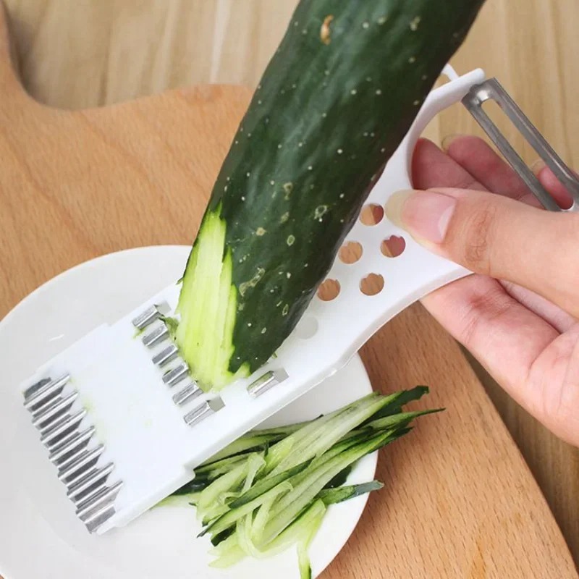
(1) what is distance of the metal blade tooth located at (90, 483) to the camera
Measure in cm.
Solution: 33.5 centimeters
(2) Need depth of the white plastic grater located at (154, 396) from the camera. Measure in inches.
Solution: 13.4 inches
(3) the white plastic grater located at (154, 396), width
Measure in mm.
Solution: 52 millimeters
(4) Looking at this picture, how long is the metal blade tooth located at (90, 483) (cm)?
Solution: 1.8 centimeters
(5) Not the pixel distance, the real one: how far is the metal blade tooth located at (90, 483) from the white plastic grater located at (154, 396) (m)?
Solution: 0.034 meters
